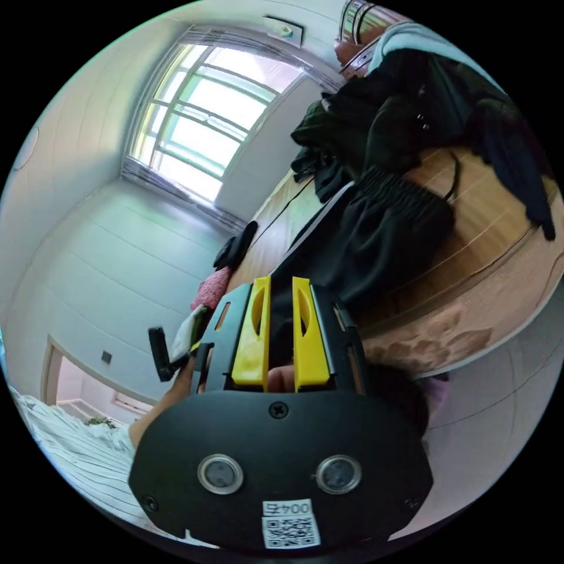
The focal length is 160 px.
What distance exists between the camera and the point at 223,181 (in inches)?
96.74

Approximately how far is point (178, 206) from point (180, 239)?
90.0cm

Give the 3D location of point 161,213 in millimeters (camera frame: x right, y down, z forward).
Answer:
(-2240, -1351, 2434)

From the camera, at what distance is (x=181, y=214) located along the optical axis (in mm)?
2702

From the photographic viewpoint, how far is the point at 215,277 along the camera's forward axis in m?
1.401

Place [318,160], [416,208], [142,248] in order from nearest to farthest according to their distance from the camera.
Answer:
[416,208] < [318,160] < [142,248]

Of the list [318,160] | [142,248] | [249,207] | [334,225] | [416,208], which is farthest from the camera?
[249,207]

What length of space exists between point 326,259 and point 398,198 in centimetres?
19.2

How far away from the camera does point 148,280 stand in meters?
1.892

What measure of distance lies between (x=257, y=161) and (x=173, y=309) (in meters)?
2.558

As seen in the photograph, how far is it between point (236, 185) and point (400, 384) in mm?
3136

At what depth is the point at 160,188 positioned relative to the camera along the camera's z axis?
2.385 meters

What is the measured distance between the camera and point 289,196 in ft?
3.330

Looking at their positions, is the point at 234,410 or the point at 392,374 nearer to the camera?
the point at 234,410

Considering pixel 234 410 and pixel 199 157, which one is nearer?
pixel 234 410

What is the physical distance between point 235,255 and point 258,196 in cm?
183.9

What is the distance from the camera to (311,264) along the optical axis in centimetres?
39.3

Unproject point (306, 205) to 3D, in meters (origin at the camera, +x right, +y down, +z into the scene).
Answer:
(0.118, -0.358, 0.685)

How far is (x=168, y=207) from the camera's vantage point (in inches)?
101.10

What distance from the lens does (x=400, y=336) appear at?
0.190 m

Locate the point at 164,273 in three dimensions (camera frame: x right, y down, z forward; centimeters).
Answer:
(-174.2, -18.0, 210.1)

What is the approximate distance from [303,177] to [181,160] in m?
2.910

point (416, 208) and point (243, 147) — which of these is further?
point (243, 147)
